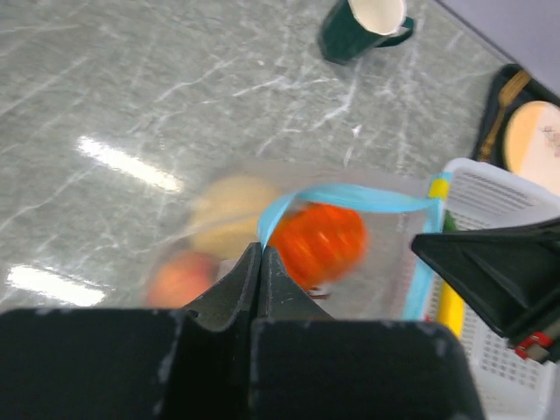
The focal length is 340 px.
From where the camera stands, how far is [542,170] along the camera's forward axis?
66.5 centimetres

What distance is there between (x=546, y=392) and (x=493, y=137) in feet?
1.390

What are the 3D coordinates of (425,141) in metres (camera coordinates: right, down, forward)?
(0.251, -0.121, 0.584)

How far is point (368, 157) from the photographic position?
54.4 centimetres

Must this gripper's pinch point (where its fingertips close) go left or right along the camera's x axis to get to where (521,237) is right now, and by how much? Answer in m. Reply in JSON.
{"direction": "right", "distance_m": 0.148}

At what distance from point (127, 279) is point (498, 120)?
68.5 cm

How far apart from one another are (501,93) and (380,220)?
0.365m

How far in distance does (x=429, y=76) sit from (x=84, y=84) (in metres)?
0.538

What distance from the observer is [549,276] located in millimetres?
195

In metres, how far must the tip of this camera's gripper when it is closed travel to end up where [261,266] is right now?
0.030

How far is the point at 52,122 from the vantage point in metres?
0.403

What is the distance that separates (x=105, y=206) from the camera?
41.7 cm

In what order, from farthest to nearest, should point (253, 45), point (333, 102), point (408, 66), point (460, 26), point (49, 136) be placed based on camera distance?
point (460, 26)
point (408, 66)
point (333, 102)
point (253, 45)
point (49, 136)

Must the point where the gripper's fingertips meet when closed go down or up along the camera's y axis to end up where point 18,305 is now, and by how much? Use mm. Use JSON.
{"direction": "down", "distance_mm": 88}

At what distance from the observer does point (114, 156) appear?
0.423 m

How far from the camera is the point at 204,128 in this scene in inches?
18.14

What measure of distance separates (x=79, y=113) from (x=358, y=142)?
0.389 meters

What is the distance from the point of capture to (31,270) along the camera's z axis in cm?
38.9

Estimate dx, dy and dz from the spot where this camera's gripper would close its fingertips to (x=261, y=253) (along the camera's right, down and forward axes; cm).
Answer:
(-0.1, -0.2, -1.6)

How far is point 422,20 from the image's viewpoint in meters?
0.595

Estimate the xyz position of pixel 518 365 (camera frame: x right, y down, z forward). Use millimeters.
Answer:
(377, 241, 532)

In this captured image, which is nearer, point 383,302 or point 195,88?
point 195,88

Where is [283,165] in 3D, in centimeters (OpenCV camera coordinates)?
(0.7, -6.7, 49.6)

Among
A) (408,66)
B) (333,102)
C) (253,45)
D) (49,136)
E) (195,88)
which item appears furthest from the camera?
(408,66)

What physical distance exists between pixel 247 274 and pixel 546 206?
61.2 cm

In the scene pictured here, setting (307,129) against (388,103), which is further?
(388,103)

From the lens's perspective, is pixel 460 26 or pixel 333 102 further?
pixel 460 26
